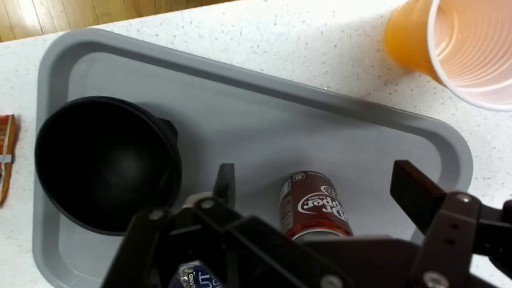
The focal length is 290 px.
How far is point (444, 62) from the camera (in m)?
0.244
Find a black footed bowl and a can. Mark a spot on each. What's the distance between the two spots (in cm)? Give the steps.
Black footed bowl: at (108, 168), depth ≈ 28.7 cm
Can: at (314, 204), depth ≈ 22.6 cm
Offset in the image plane ≈ 19.2 cm
Depth offset = 28.7 - 22.6 = 6.1 cm
Straight-line distance = sqrt(offset in the image plane^2 + depth offset^2) = sqrt(19.2^2 + 6.1^2) = 20.1 cm
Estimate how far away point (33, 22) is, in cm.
113.9
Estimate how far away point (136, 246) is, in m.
0.089
